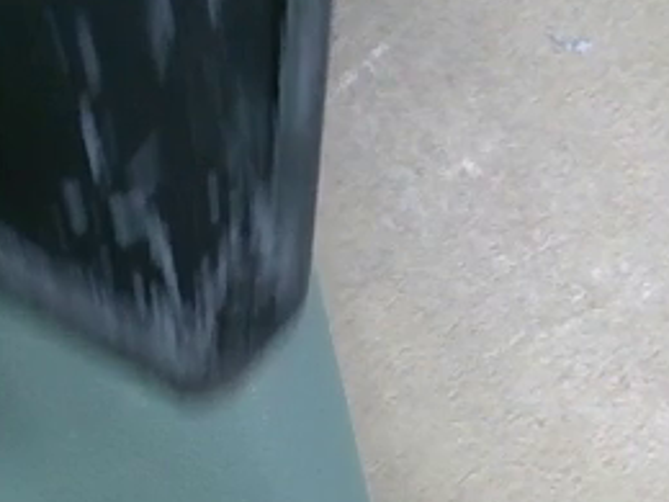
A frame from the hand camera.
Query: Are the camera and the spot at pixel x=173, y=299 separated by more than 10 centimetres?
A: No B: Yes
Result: A
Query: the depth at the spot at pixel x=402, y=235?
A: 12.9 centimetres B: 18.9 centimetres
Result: B
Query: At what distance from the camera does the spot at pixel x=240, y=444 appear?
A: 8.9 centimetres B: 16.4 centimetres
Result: B
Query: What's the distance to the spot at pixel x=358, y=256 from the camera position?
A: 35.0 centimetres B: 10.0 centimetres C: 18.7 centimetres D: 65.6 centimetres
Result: C
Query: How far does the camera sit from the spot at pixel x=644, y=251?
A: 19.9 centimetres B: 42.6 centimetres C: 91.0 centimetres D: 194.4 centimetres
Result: A
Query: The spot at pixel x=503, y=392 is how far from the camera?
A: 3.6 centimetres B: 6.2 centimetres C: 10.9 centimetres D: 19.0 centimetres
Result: D
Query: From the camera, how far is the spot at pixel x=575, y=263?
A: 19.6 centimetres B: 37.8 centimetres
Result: A
